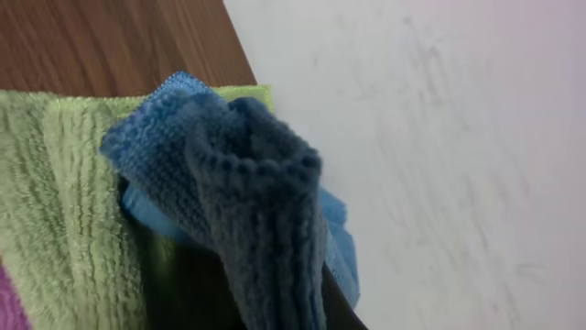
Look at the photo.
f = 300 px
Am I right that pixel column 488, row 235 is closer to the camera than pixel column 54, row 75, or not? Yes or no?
No.
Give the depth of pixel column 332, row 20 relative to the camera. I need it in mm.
Its depth is about 286 millimeters.
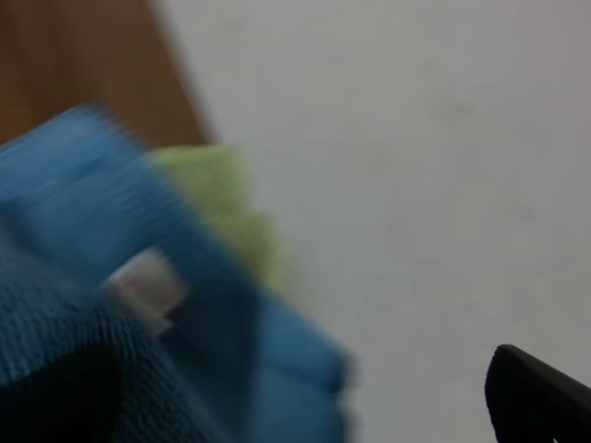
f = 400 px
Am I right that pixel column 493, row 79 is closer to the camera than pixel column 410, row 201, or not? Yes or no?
Yes.
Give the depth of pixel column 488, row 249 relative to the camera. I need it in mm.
Its depth is about 258 millimeters.
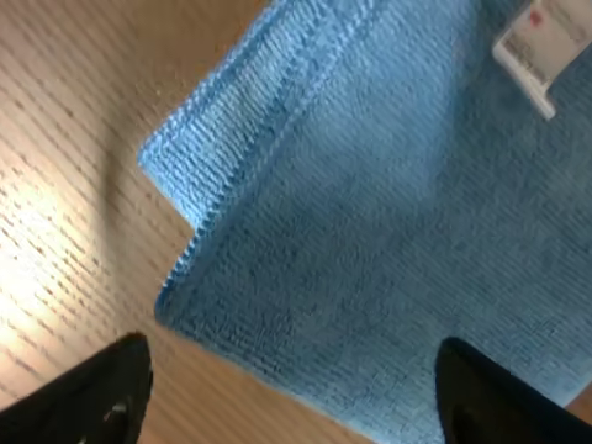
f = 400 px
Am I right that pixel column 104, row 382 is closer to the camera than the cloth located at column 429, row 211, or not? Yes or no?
Yes.
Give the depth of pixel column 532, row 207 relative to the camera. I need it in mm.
Its depth is about 138 millimeters.
